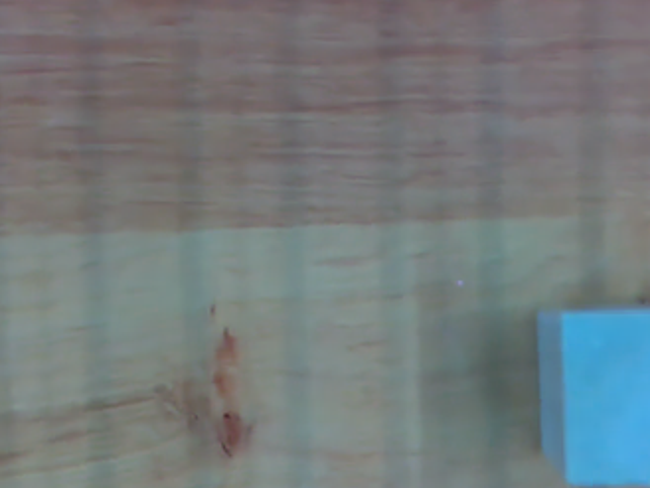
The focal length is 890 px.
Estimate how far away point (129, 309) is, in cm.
36.4
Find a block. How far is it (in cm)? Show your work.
Pixel: (641, 421)
Edges: (639, 308), (644, 484)
Apparent span = √((644 − 639)² + (484 − 308)²) = 176 px
Real span ≈ 5.9 cm
Depth = focal length × real span / apparent span = 890 × 5.9 / 176 = 29.8 cm
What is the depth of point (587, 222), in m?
0.36
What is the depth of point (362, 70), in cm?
35.7
